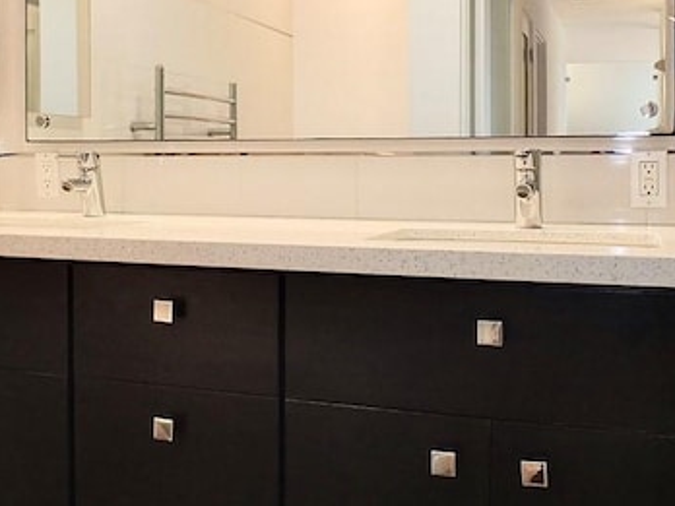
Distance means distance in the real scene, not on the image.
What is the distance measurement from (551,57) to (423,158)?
36cm

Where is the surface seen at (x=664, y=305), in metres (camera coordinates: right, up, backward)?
(0.49, -0.08, -1.32)

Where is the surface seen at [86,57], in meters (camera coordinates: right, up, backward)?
(-0.66, 0.51, -2.22)

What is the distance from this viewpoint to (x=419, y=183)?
2.00 meters

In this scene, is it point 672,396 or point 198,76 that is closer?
point 672,396

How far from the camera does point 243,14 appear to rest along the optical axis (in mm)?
2096

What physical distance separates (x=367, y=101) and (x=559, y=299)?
82cm

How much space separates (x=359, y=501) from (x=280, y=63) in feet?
3.50

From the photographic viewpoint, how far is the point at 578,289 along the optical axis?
53.2 inches

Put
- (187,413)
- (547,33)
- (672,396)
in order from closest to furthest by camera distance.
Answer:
(672,396)
(187,413)
(547,33)

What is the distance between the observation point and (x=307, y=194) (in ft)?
6.87

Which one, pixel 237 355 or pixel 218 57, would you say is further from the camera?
pixel 218 57

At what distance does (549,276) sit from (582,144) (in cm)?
64

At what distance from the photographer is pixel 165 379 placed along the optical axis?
1.58 metres

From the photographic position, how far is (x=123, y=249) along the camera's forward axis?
5.15 ft

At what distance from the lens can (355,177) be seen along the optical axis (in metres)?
2.05

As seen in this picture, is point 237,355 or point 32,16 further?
point 32,16

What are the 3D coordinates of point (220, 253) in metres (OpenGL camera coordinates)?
(-0.21, 0.00, -1.51)

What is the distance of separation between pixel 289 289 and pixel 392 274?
0.63 feet

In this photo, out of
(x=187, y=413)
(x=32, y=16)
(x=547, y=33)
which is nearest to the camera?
(x=187, y=413)

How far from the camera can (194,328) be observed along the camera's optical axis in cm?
156

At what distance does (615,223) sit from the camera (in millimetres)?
1873

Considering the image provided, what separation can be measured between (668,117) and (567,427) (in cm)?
78
